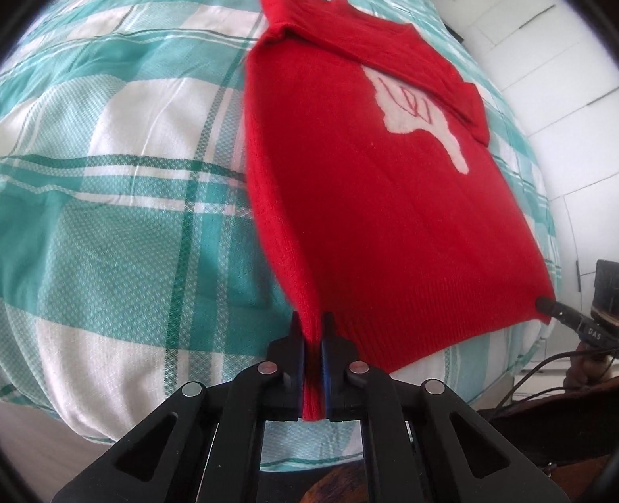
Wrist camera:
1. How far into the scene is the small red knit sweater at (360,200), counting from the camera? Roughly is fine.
6 in.
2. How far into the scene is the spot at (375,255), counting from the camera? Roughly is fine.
6 in.
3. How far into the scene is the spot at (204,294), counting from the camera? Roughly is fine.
4 in.
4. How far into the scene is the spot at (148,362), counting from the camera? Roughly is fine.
3 in.
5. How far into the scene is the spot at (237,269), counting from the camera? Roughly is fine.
5 in.
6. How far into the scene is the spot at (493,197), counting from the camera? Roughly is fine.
9 in.
